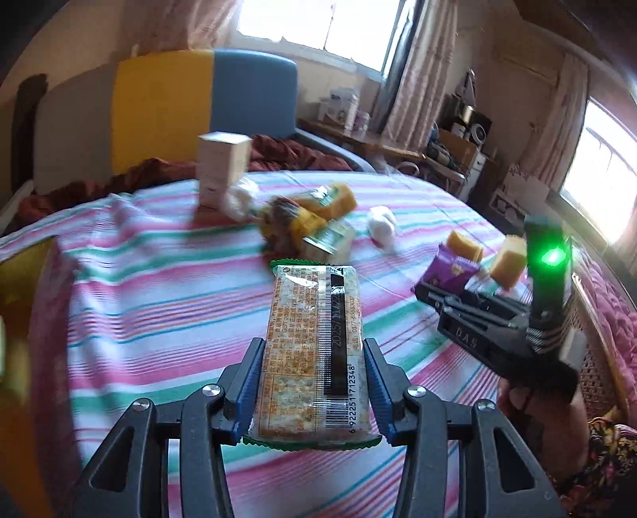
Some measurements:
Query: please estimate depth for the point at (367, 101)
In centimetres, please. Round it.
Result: 131 centimetres from the camera.
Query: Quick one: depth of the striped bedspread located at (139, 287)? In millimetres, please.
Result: It's roughly 180 millimetres from the lens.
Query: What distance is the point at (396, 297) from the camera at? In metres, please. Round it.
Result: Approximately 0.25 metres.
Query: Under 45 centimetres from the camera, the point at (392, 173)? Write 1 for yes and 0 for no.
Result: 0
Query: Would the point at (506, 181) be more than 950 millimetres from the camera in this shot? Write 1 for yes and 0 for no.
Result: 1
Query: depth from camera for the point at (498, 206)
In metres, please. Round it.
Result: The camera is 2.01 metres from the point at (498, 206).
